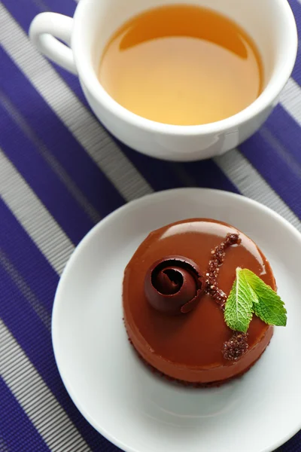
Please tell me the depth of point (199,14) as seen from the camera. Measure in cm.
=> 45.2
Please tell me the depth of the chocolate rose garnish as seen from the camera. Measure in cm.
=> 41.0
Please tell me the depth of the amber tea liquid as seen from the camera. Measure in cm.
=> 45.4
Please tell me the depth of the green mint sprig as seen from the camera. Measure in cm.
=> 42.5
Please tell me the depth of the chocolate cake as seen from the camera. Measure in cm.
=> 41.9
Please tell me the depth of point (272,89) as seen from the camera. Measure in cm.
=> 40.2
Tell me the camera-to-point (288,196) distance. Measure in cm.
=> 48.4
